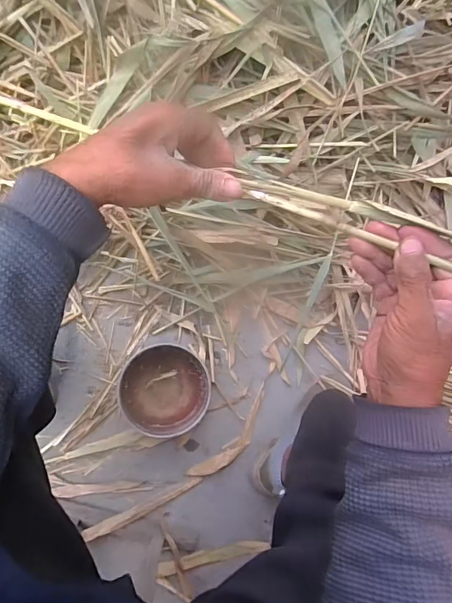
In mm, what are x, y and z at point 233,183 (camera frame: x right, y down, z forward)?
(6, -93, 330)

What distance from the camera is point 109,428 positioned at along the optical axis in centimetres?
78.9

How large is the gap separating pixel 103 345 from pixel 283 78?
1.831ft

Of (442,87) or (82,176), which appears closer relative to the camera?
(82,176)

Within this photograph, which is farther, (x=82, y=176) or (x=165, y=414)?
(x=165, y=414)

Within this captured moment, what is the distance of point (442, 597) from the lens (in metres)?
0.291

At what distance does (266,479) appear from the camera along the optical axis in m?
0.780

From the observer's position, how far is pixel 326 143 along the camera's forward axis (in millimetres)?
711

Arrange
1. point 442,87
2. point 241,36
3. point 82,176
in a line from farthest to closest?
point 442,87
point 241,36
point 82,176

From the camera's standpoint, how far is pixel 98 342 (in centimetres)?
80.4

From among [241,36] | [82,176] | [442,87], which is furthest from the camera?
[442,87]

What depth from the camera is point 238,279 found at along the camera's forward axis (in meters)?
0.845

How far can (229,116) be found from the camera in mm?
703

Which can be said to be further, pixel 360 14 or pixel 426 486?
pixel 360 14

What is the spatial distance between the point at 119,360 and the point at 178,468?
9.32 inches

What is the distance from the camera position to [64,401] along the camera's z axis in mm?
782

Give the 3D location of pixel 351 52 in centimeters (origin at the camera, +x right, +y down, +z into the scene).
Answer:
(19.4, -38.4, 65.1)

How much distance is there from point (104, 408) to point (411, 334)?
637 mm

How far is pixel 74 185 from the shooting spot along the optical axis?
0.903 feet

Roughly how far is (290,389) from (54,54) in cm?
72.8

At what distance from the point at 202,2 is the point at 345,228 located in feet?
1.734

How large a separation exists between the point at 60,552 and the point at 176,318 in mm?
474

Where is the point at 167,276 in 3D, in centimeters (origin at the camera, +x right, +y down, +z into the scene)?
(-11.4, -4.8, 81.3)
